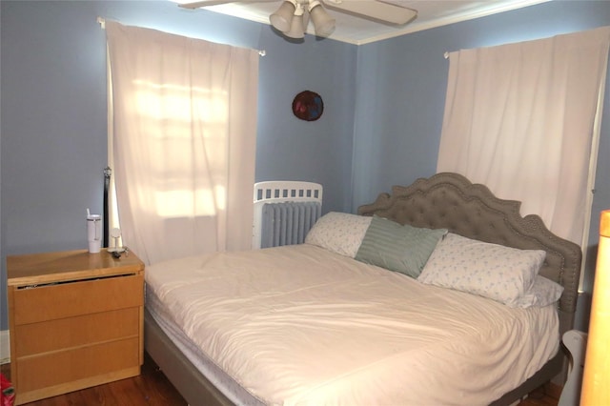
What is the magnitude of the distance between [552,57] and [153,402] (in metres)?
2.95

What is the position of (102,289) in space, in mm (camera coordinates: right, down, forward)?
(-1080, 460, 2357)

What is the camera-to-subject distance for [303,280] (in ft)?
8.44

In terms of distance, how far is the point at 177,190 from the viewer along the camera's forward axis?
121 inches

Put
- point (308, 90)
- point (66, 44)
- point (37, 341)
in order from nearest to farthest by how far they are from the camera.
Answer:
point (37, 341), point (66, 44), point (308, 90)

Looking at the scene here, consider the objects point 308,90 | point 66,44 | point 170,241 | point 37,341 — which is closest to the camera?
point 37,341

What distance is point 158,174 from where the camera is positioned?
2967 millimetres

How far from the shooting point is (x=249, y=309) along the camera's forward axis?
6.84 feet

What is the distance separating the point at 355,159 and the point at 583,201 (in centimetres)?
195

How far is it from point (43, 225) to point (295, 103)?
2.03 meters

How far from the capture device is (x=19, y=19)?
249 centimetres

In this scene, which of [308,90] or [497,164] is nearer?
[497,164]

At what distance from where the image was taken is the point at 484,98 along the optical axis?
9.68 feet

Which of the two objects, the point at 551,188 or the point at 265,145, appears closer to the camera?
the point at 551,188

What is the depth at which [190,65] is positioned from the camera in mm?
2998

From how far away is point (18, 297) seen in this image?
2.15 meters

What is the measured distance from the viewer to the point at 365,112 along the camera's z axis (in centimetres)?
393

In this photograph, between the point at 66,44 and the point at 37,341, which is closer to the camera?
the point at 37,341

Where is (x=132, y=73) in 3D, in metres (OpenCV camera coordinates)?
(-1.09, -0.82, 2.81)

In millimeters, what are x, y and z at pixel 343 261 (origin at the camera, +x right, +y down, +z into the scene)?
(262, 398, 3004)

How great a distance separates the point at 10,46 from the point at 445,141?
279cm

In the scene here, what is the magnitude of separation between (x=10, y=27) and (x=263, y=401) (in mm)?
2435

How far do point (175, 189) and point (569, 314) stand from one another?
2.56 meters
